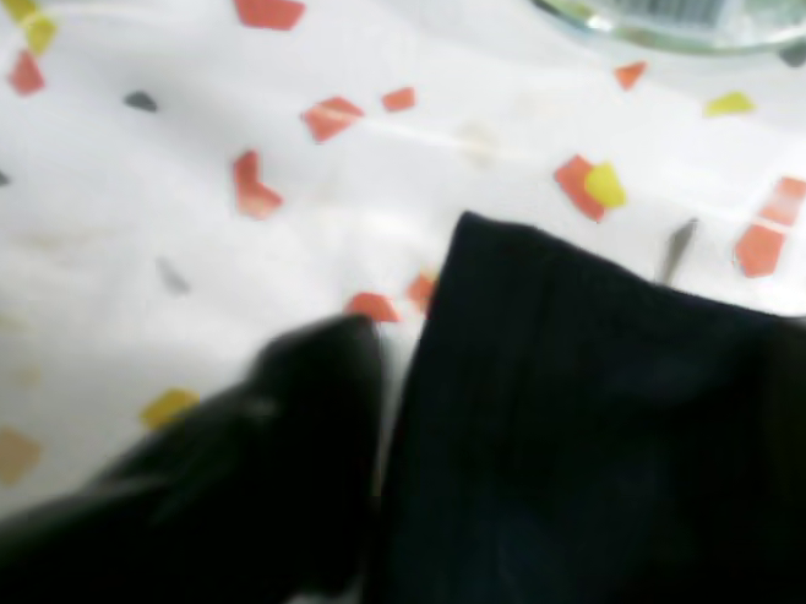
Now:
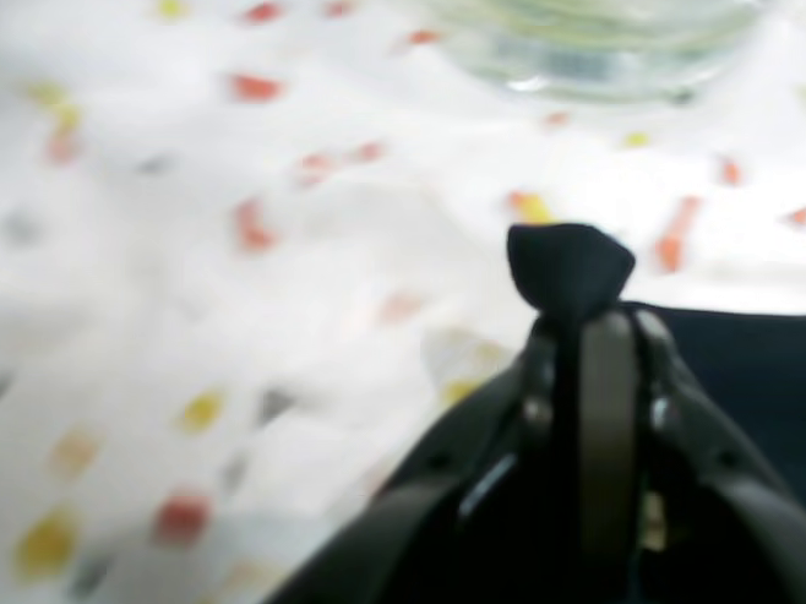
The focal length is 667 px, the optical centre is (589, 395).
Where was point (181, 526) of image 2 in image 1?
moved
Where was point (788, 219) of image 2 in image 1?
out of view
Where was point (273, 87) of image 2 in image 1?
[293, 11]
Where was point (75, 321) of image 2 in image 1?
[29, 284]
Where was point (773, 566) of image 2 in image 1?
on the gripper
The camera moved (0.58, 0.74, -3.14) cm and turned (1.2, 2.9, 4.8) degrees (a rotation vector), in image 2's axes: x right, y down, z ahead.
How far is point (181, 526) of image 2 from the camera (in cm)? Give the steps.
Same point in image 1: it moved, so can't triangulate
Estimated depth ≈ 13.8 cm
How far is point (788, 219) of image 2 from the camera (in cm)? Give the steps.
Same point in image 1: out of view, so can't triangulate
Estimated depth ≈ 16.0 cm
